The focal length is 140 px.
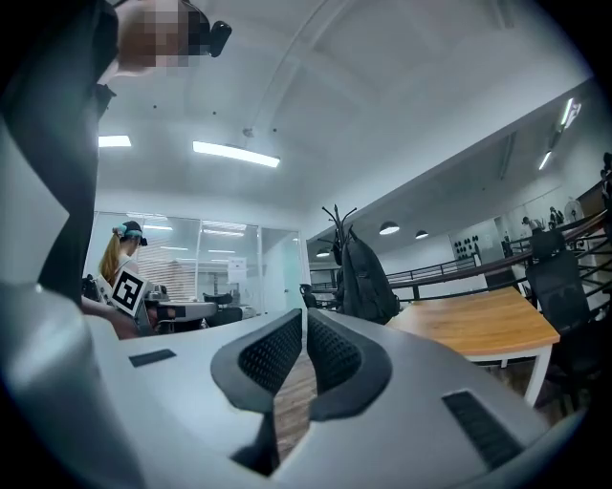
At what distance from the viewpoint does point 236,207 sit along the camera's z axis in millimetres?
2584

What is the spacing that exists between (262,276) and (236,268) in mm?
462

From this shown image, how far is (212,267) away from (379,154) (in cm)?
301.9

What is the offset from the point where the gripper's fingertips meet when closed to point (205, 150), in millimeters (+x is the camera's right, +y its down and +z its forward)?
(-1248, -1167, 1285)

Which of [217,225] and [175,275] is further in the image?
[217,225]

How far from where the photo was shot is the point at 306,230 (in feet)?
10.62

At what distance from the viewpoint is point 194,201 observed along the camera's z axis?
2187mm

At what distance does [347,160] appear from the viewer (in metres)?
2.26

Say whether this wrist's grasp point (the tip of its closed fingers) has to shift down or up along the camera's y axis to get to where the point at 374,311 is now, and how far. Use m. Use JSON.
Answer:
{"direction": "down", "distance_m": 0.310}

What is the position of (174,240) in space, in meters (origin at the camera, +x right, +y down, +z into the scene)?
(-2.121, -0.011, 1.840)

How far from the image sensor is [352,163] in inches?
85.34

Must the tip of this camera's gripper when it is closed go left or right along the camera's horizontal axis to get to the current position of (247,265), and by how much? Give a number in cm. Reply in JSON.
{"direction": "left", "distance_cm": 103.5}

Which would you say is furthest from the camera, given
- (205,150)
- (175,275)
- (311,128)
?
(311,128)

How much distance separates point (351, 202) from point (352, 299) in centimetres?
176.8

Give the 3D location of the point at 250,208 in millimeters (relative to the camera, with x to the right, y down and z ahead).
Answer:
(-1134, -640, 2729)

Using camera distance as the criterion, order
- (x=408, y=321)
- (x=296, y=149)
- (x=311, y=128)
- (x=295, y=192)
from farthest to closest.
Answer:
(x=295, y=192), (x=296, y=149), (x=311, y=128), (x=408, y=321)

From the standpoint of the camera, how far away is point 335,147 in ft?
8.01

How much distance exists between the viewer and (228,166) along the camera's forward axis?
2.31m

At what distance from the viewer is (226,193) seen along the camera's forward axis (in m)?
2.57

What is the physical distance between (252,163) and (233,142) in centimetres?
50.9

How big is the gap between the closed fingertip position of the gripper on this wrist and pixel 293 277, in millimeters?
2968

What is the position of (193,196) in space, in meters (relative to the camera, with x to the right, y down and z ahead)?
(-2.091, -0.823, 2.207)

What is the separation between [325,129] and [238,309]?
2.98 metres

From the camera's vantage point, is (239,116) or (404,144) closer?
(404,144)

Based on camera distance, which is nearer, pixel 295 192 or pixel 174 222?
pixel 174 222

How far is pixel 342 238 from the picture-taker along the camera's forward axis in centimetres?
105.0

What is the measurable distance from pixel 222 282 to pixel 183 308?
228.6 cm
